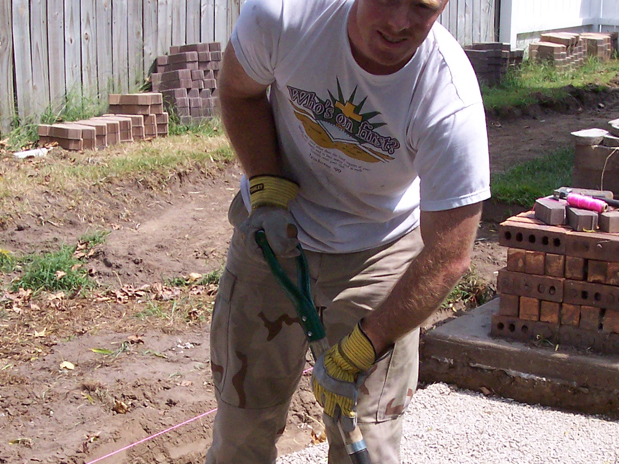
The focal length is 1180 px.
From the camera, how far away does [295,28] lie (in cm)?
320

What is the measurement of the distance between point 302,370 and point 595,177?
3108 millimetres

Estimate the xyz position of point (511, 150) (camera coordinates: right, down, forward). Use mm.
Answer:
(1772, -708, 10390)

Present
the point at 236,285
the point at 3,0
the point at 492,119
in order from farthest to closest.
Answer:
the point at 492,119, the point at 3,0, the point at 236,285

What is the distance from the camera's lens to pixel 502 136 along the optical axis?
1117cm

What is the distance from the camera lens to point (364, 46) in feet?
10.0

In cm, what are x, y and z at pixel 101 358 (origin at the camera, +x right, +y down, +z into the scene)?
(-98, 60, 555)

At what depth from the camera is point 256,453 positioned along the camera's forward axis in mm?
3540

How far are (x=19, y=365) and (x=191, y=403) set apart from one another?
869 mm

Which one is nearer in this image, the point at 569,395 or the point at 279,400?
the point at 279,400

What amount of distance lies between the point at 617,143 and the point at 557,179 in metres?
2.56

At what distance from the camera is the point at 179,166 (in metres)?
9.05

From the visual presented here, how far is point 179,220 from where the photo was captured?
8146 millimetres

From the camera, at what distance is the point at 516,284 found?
18.3 feet

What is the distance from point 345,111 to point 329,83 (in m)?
0.09

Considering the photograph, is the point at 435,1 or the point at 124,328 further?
the point at 124,328

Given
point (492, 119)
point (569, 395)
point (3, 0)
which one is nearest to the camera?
point (569, 395)

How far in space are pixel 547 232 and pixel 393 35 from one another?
2702 mm

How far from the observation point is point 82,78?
404 inches

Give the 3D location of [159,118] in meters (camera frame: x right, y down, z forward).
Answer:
(-1.28, -0.97, 10.22)

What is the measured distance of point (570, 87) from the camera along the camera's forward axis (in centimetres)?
1305

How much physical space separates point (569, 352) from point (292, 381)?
2.33 metres
